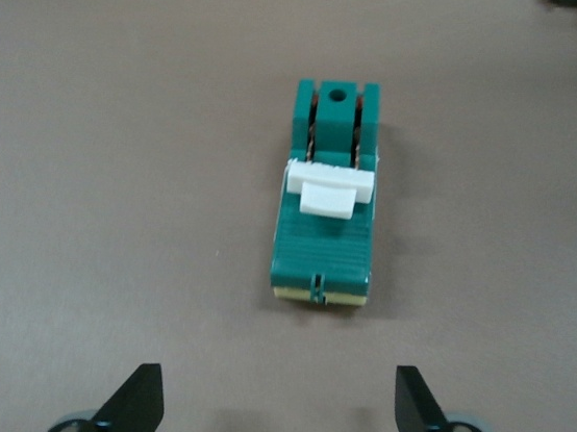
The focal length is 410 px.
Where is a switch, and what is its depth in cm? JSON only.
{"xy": [324, 194], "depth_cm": 17.3}
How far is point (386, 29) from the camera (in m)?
0.292
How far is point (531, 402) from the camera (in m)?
0.171
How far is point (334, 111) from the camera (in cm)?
19.1
